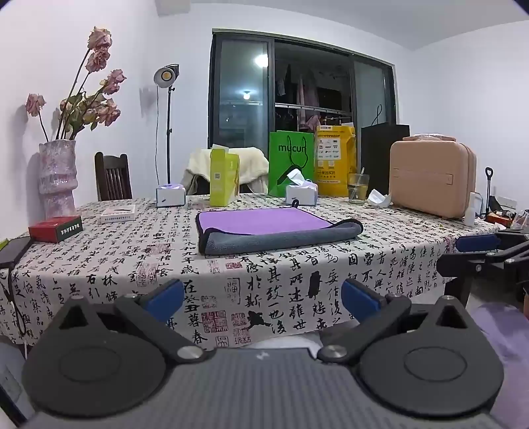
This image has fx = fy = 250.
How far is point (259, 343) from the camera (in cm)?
33.4
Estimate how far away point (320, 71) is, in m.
3.37
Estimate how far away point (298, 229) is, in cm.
51.1
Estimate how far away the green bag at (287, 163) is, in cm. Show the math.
Actual span ≈ 18.6 cm
Endpoints: (269, 163), (313, 163)
Span in pixels = 313 - 269 = 44 px
Depth = focal length * actual span / span in pixels = 250 * 18.6 / 44 = 105.7 cm
